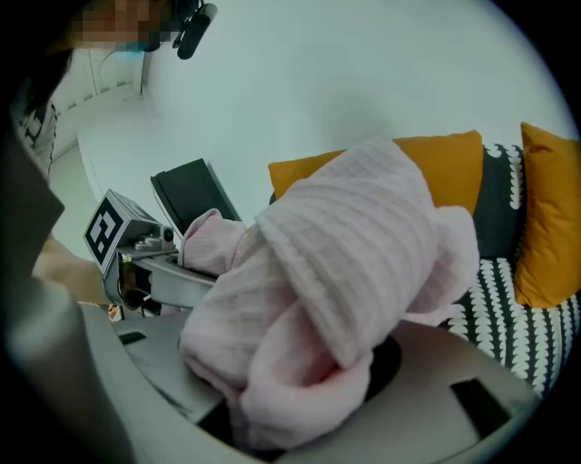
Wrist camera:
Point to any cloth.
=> [345, 273]
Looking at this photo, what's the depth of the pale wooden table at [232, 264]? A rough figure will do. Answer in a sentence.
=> I can't spot any pale wooden table.
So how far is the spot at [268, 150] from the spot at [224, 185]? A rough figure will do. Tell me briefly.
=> Roughly 48 centimetres.
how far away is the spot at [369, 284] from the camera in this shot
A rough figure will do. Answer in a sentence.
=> The spot at [369, 284] sits about 7 centimetres away.
